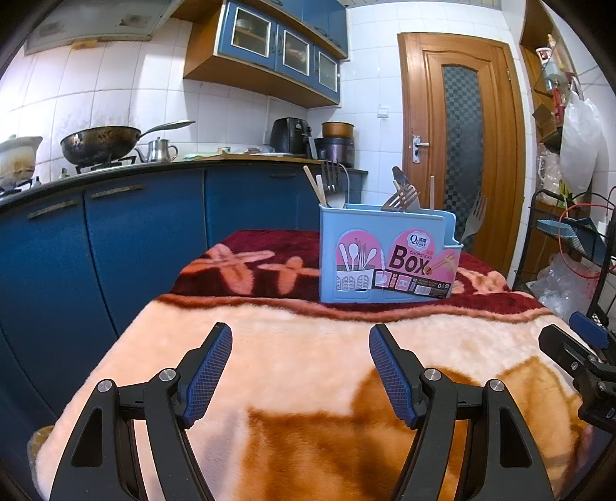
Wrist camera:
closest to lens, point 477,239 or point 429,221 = point 429,221
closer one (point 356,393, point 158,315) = point 356,393
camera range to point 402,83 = 115 centimeters
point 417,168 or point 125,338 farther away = point 417,168
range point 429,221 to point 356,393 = 20 centimeters
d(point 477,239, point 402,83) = 115 centimeters
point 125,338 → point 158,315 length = 5 centimeters
